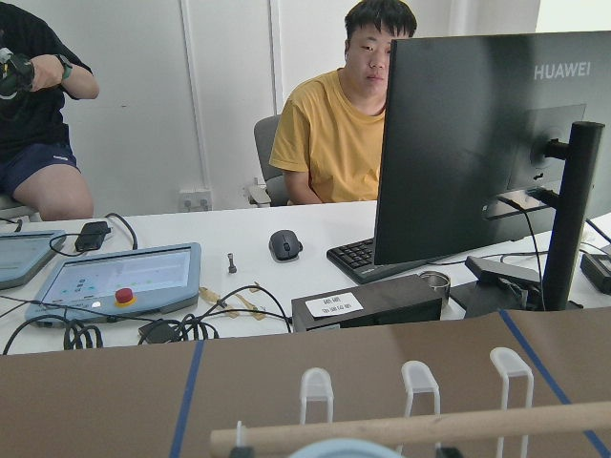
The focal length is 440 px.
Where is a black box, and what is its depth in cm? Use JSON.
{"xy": [404, 300], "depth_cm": 69.7}
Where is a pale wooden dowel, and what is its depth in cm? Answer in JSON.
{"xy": [593, 415], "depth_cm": 22.9}
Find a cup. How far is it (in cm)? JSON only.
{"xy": [437, 281], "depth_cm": 79.8}
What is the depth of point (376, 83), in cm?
120.0
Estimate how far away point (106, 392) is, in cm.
49.4
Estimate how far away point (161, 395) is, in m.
0.486
